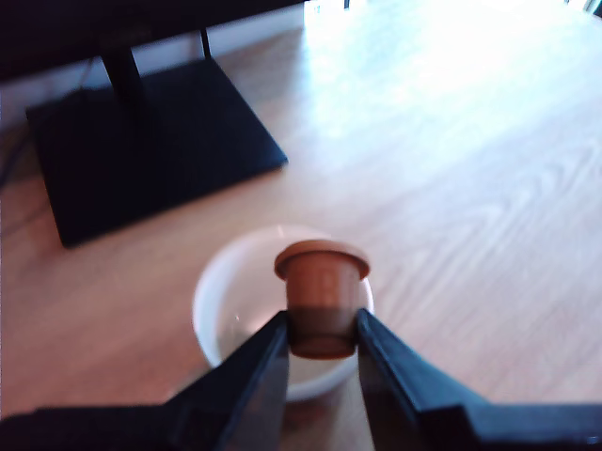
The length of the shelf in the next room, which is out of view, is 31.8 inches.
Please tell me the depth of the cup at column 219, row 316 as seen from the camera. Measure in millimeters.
212
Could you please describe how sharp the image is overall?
The image is rather soft and blurry overall.
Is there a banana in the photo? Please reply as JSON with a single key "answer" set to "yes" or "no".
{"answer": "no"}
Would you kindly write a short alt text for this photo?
A gripper holds a small reddish-brown object with a rim above a round white container on a wooden surface.
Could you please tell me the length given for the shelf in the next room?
The shelf in the next room is given as 31.8 inches long.
